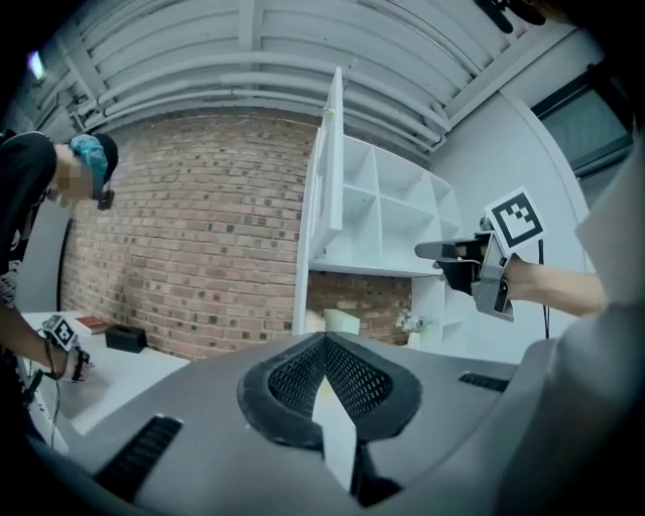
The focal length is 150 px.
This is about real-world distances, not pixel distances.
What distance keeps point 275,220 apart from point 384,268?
1.944 feet

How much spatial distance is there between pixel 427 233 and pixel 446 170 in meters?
1.049

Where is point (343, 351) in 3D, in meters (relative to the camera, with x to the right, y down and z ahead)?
(0.012, 0.058, 0.084)

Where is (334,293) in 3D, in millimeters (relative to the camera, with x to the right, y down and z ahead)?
(55, 199, 807)

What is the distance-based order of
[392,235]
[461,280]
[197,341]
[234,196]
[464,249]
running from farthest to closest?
[392,235], [234,196], [197,341], [461,280], [464,249]

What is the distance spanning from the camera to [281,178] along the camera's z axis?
835 mm

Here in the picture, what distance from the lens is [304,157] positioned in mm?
903

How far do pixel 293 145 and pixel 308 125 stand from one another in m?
0.290

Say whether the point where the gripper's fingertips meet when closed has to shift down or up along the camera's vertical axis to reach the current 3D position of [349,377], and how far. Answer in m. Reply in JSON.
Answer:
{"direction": "down", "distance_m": 0.018}

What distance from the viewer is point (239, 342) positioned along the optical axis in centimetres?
63.7

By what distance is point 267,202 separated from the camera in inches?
31.09

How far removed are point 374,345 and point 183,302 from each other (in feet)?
2.969

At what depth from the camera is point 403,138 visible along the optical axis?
128.6 centimetres

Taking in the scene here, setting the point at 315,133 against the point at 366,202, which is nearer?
the point at 366,202

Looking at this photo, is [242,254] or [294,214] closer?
[242,254]

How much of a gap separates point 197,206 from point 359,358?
99.7cm

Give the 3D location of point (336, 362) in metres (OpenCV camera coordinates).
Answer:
(0.008, 0.070, 0.090)

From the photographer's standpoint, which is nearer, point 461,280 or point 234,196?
point 461,280

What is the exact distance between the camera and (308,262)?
0.489 m

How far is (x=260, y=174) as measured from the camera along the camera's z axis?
80.3 centimetres

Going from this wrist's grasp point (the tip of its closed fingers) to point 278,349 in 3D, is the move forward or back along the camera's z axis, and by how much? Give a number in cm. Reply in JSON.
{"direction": "back", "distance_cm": 2.8}

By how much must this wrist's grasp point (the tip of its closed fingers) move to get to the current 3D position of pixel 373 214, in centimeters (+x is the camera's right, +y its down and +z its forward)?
(20.8, -24.1, 52.7)

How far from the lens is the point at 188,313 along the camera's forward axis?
587mm

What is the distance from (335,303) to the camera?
79.9 cm

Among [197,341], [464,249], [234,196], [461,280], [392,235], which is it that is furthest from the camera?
[392,235]

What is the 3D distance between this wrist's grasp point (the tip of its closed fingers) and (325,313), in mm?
592

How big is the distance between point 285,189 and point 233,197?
29.9 centimetres
